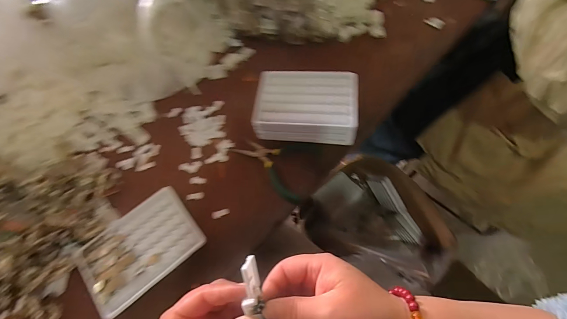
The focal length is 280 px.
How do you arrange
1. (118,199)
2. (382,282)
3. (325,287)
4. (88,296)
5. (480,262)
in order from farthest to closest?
(480,262), (382,282), (118,199), (88,296), (325,287)

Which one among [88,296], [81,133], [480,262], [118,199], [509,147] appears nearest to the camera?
[88,296]

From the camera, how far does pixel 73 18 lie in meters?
0.402

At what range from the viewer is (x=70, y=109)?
1.371 ft

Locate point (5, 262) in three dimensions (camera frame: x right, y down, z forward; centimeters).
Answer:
(-30.0, 11.1, 31.6)

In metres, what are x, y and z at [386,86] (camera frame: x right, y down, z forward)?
(0.163, -0.115, 0.444)

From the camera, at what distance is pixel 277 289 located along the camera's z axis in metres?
0.239

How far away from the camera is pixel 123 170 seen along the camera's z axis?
1.337 feet

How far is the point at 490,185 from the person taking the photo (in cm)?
55.3

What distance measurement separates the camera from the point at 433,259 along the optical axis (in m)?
0.754

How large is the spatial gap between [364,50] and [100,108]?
43.1 centimetres

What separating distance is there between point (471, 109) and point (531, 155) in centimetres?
13.1

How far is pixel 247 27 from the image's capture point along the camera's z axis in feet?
1.547

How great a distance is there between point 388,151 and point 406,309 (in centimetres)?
68.2

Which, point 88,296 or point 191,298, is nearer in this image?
point 191,298

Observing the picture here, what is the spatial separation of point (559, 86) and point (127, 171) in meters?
0.589

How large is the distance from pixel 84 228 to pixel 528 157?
2.313ft

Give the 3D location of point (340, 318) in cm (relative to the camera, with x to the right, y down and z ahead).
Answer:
(4.2, 11.6, 20.6)

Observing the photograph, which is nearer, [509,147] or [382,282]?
[509,147]

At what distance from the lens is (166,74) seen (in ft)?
1.434

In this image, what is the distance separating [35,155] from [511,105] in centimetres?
77.0

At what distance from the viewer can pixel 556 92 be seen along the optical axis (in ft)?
1.183

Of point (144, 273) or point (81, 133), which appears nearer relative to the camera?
point (144, 273)
